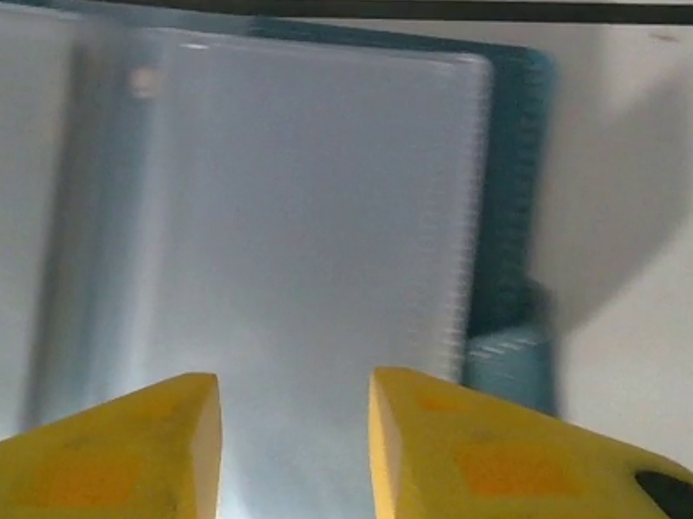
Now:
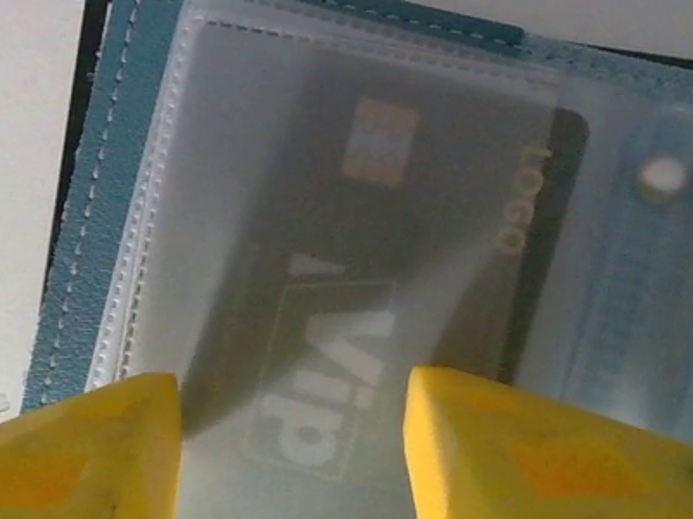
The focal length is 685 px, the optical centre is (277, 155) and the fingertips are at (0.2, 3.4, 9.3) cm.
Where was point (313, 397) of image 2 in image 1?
out of view
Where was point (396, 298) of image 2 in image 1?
out of view
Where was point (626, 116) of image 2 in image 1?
[115, 42]
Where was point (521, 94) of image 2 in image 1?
[49, 35]
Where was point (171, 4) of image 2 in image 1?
out of view
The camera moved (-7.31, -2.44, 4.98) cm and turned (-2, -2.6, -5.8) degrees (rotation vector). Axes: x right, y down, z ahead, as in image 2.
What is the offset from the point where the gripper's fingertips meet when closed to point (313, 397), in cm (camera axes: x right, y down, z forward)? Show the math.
Same point in image 1: out of view, so can't triangulate
Depth by eye: about 10.1 cm
Right of the camera = (x - centre x) * depth / focal length = (313 - 277) * 10.1 / 685 = 0.5 cm
Down from the camera = (y - centre y) * depth / focal length = (397 - 155) * 10.1 / 685 = 3.6 cm
From the fingertips = (right, down, depth) - fingertips = (0.5, 3.6, 10.1) - (0.2, 3.4, 9.3) = (0.3, 0.2, 0.8) cm
Between the fingers? maybe
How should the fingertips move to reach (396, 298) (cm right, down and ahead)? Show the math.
Same point in image 1: out of view, so can't triangulate
Depth by eye: about 9.8 cm
Right of the camera = (x - centre x) * depth / focal length = (396 - 277) * 9.8 / 685 = 1.7 cm
Down from the camera = (y - centre y) * depth / focal length = (298 - 155) * 9.8 / 685 = 2.0 cm
From the fingertips = (right, down, depth) - fingertips = (1.7, 2.0, 9.8) - (0.2, 3.4, 9.3) = (1.5, -1.4, 0.5) cm
Between the fingers? maybe
